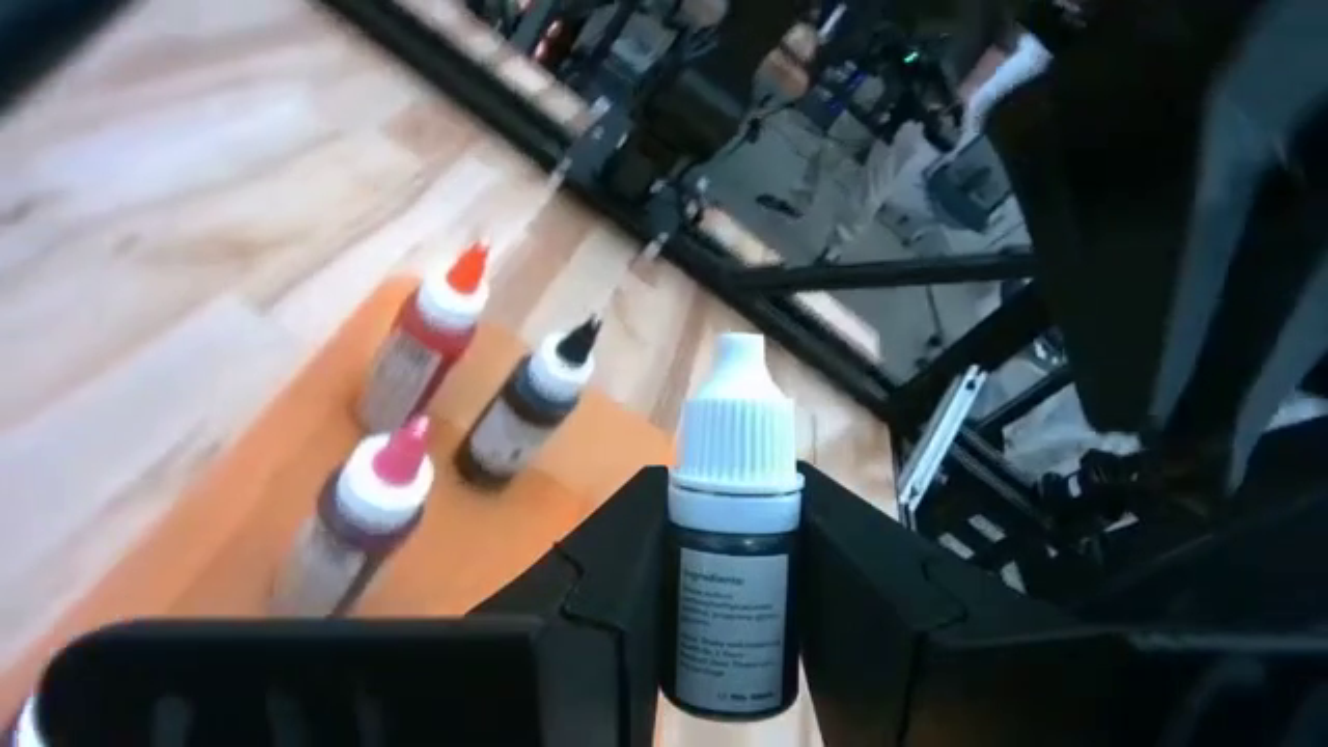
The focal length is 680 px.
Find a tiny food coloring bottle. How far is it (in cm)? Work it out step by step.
Pixel: (735, 480)
Endpoints: (669, 525), (798, 528)
Apparent size = √((798 - 669)² + (528 - 525)²) = 129 px
Real size ≈ 1.7 cm
Depth = focal length · real size / apparent size = 680 · 1.7 / 129 = 9.0 cm
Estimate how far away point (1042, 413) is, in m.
2.951
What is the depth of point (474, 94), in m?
0.608
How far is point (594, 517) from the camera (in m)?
0.084
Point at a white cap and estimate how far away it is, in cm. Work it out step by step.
Pixel: (735, 434)
Endpoints: (683, 412), (793, 412)
Apparent size = 793 - 683 = 110 px
Real size ≈ 1.5 cm
Depth = focal length · real size / apparent size = 680 · 1.5 / 110 = 9.3 cm
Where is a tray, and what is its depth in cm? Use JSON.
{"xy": [196, 571], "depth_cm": 25.7}
